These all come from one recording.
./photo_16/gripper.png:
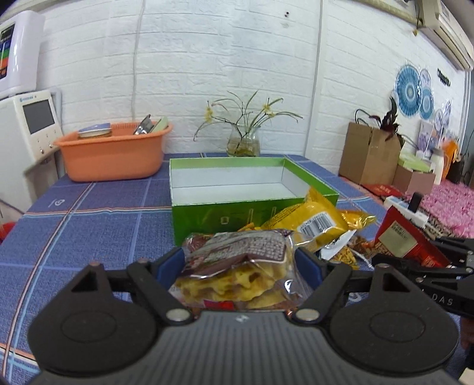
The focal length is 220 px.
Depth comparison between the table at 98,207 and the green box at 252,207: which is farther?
table
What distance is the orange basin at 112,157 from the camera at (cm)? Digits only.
44.9
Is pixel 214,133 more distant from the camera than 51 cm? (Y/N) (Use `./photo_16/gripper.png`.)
Y
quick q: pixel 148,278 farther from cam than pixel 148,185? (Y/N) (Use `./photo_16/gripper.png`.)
N
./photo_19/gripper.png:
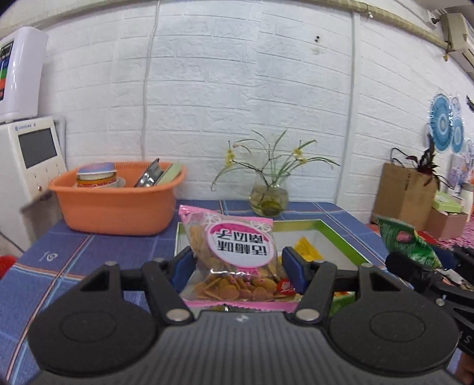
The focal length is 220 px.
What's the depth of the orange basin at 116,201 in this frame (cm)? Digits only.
37.2
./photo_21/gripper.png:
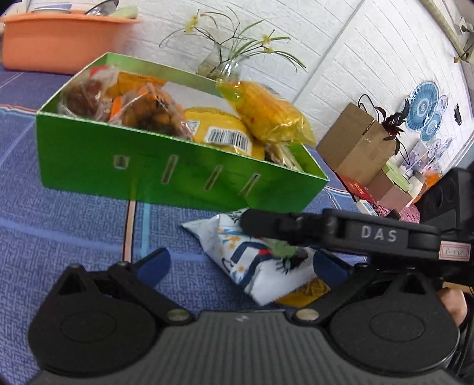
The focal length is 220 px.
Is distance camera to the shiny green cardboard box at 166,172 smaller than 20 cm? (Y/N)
Y
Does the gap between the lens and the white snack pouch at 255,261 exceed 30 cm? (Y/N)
N
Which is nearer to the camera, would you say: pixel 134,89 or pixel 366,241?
pixel 366,241
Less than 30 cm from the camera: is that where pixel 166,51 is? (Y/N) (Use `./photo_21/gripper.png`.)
N
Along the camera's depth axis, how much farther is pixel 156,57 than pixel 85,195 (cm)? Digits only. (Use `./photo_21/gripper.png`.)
33.2
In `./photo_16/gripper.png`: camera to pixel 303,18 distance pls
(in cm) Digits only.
62.2
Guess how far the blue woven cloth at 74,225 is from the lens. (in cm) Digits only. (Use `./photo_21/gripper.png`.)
12.8
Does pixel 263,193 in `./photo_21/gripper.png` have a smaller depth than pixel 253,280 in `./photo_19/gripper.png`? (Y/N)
N
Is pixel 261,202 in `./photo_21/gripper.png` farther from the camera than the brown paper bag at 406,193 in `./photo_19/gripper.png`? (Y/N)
N
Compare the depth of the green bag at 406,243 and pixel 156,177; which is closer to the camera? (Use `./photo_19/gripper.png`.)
green bag at 406,243
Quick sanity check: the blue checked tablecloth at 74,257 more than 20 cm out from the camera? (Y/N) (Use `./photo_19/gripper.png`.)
Y
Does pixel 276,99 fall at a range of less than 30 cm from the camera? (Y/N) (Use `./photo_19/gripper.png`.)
N
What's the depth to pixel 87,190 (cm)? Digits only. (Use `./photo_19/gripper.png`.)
34.1
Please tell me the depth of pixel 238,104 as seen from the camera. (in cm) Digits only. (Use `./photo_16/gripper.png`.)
73.2
